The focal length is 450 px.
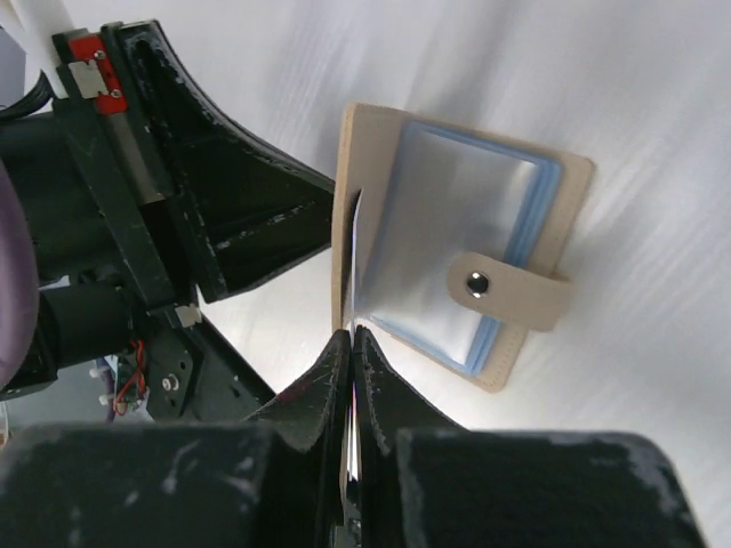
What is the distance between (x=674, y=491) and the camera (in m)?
0.032

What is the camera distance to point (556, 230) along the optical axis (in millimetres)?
170

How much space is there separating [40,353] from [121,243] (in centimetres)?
22.2

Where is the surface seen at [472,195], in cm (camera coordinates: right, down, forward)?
(4.5, -3.5, 18.8)

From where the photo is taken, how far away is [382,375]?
10.2 centimetres

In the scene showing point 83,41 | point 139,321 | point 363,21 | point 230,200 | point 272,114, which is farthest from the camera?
point 139,321

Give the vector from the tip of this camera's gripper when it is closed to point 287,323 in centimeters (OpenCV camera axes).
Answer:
(-4.4, 0.8, 12.2)

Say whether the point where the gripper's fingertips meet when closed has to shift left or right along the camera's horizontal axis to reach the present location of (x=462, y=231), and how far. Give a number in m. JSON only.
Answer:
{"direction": "right", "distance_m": 0.045}

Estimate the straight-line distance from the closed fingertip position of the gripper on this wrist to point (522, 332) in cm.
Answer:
7.8

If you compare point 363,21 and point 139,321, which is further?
point 139,321

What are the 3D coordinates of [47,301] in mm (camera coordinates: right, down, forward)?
(-230, 17, 320)

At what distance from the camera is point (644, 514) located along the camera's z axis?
0.030 meters

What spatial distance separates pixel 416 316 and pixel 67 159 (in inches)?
5.96

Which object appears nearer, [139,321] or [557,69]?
[557,69]

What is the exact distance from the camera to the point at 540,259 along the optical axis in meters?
0.175

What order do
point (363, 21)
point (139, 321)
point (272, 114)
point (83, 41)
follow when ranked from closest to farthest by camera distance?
point (83, 41) < point (363, 21) < point (272, 114) < point (139, 321)

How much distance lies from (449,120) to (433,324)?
0.300ft

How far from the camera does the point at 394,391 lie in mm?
93

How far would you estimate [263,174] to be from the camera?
0.172m

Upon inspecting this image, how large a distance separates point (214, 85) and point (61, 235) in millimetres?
166

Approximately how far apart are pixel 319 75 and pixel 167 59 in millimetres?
103

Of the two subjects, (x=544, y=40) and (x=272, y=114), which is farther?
(x=272, y=114)

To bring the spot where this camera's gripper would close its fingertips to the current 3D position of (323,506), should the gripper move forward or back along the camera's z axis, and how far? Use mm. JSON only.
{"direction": "back", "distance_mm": 94}

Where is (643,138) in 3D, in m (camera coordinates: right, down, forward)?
(0.094, -0.047, 0.150)

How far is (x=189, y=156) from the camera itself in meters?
0.153

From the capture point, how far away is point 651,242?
0.154 m

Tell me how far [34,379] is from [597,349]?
343 mm
